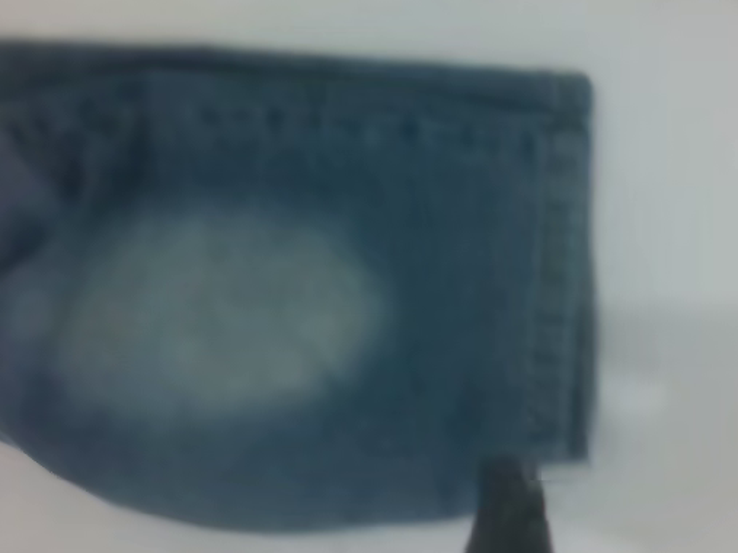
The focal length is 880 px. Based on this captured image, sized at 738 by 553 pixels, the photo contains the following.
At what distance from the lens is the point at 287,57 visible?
19.17 inches

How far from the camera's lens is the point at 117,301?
43.4 cm

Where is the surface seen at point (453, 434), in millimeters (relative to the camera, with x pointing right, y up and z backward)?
(41, -77, -430)

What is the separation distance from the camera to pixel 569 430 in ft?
1.43

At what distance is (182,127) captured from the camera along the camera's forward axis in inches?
17.58

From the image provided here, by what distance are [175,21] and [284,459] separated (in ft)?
0.82

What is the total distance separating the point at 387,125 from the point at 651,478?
218mm

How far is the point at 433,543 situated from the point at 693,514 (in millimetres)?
127

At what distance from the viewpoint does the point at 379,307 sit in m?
0.43

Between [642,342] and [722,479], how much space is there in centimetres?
7.5

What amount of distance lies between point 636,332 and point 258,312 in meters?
0.19

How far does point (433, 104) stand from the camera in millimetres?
458

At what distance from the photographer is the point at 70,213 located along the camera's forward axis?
445 millimetres

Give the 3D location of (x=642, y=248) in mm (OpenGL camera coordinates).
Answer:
(138, 14, -445)

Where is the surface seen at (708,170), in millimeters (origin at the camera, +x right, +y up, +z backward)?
(171, 53, -445)

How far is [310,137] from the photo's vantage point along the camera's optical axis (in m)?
0.45

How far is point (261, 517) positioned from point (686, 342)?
0.23 metres

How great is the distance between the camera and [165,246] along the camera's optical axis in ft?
1.42
